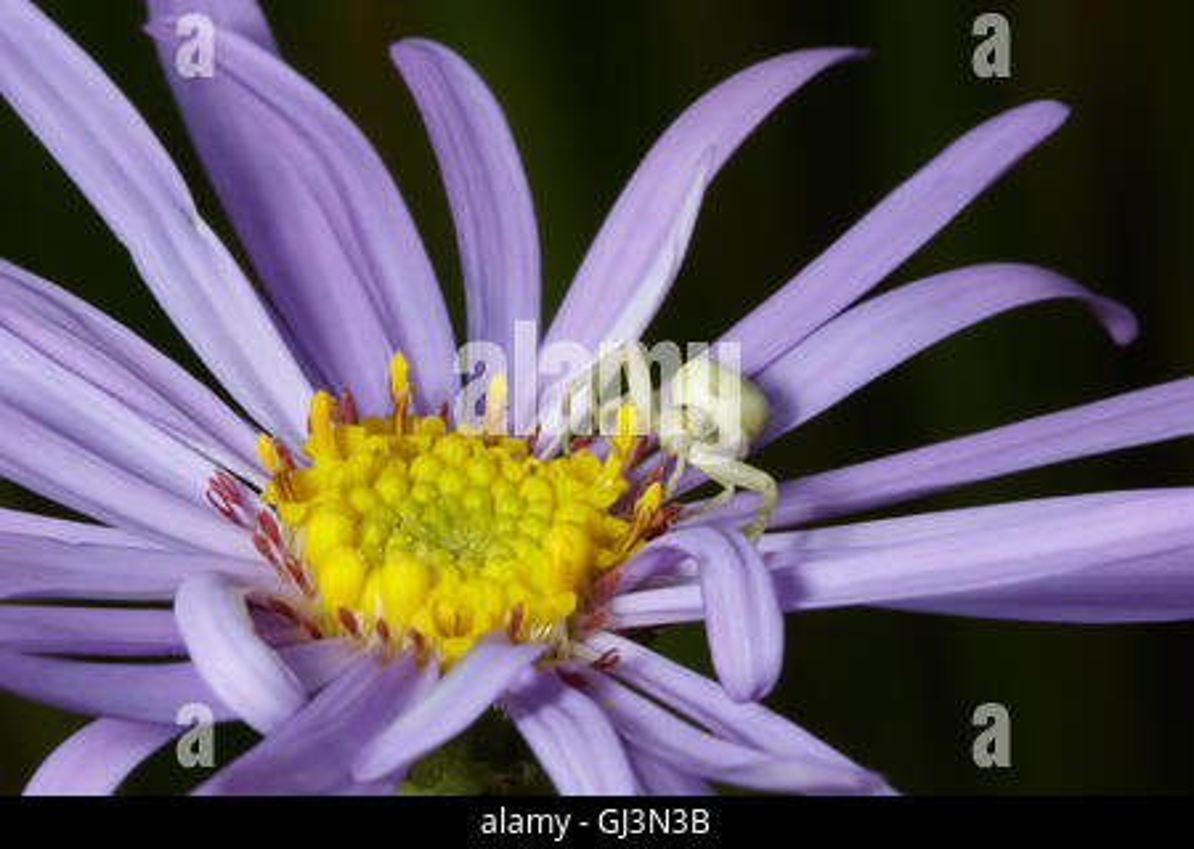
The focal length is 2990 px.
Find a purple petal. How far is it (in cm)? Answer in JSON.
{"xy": [322, 218], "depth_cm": 8.7}
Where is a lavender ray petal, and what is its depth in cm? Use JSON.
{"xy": [277, 208], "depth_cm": 8.7}
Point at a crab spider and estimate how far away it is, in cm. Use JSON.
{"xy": [688, 423], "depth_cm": 7.9}
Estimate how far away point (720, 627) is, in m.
0.069
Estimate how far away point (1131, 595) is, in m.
0.076
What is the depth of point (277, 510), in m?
0.081
